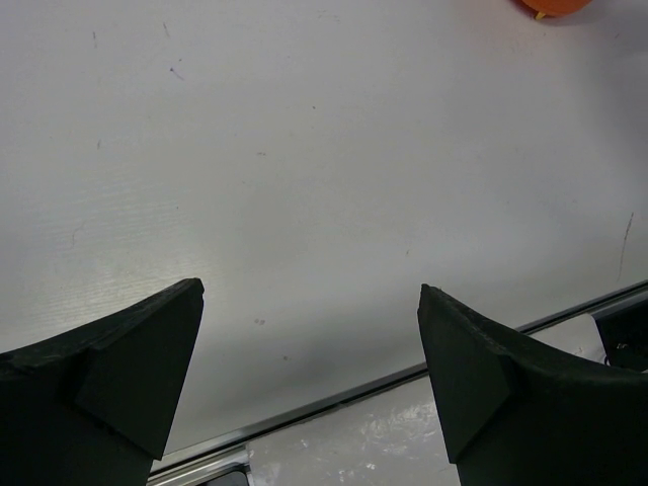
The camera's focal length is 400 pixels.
range to point column 19, row 230: 31.9cm.
how much farther point column 268, row 227 is than point column 596, row 447: 31.9cm.
distance camera to point column 284, row 163: 39.0cm.
